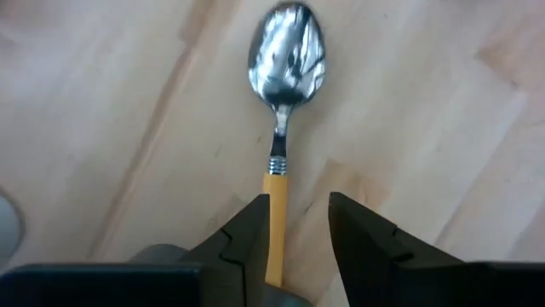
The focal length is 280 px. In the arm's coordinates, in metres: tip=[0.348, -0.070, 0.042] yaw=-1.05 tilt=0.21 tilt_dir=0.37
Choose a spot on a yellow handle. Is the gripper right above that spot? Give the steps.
Yellow handle: at (276, 212)
Spot straight below the gripper: (290, 178)
Offset right in the image ≈ -0.008 m
Offset up in the image ≈ -0.018 m
Image right, in the arm's axes = (cos(yaw), sin(yaw)) = (cos(-1.05), sin(-1.05)) = (0.498, -0.867)
Image up, in the arm's axes = (-sin(yaw), cos(yaw)) = (0.867, 0.498)
Move = offset right * image right + offset up * image up = -0.008 * (0.498, -0.867) + (-0.018) * (0.867, 0.498) = (-0.020, -0.002) m
Target = tip + move = (0.348, -0.070) + (-0.020, -0.002) = (0.328, -0.072) m
Length of the move = sqrt((-0.020)^2 + (-0.002)^2) = 0.02010 m
Lined up (within 0.02 m)? 0.02010 >= 0.02, so no
